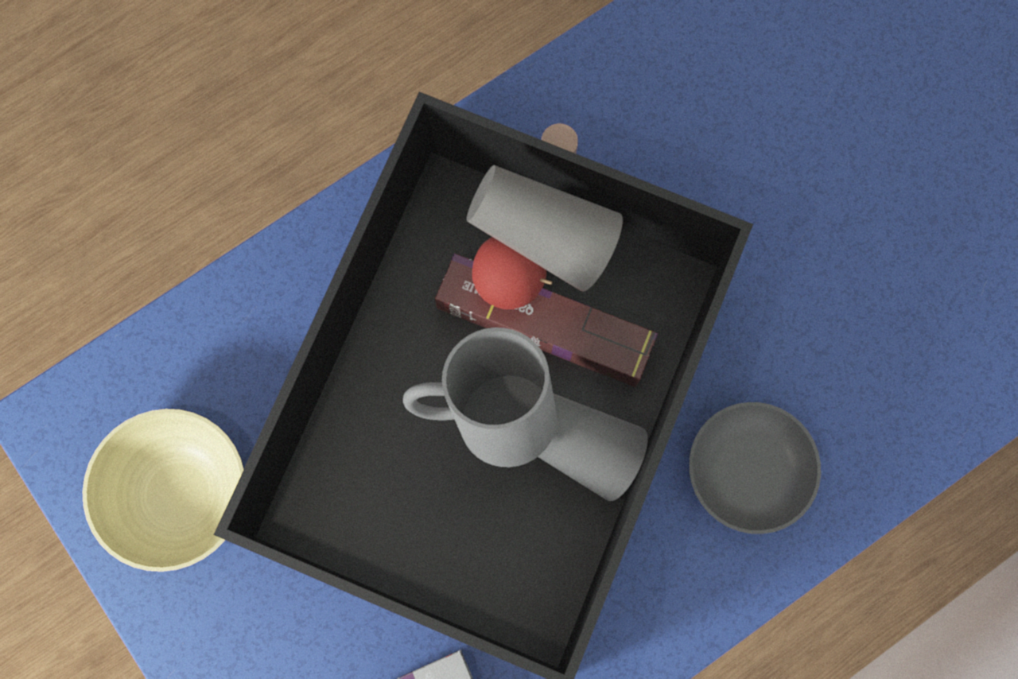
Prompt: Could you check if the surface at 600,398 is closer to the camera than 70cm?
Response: No.

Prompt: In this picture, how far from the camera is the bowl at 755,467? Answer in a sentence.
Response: The distance from the camera to the bowl at 755,467 is 109.8cm.

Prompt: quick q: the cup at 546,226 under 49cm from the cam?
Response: No.

